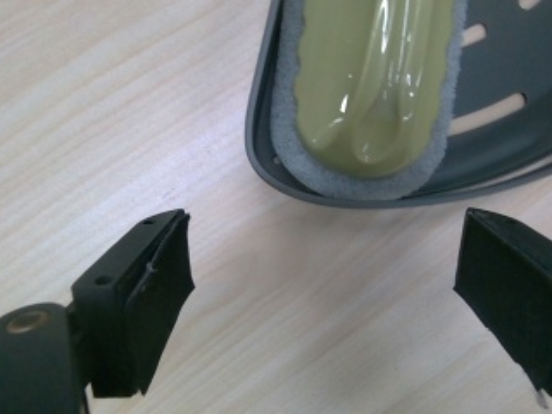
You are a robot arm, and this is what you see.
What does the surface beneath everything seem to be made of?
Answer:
It seems to be pale wood or a wood-grain laminate.
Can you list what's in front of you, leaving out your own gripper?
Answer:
A scrubbing sponge, a slotted tray, a tabletop.
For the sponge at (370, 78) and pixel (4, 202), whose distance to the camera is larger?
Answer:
pixel (4, 202)
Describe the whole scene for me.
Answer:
A dark grey tray with slots in its base sits on a light, wood-grained surface, partly cut off by the top and right edges of my view. In it is a scrubber with a shiny olive-green handle and a fuzzy grey pad. My two black gripper fingers are open at the lower left and right, with nothing between them but the bare surface.
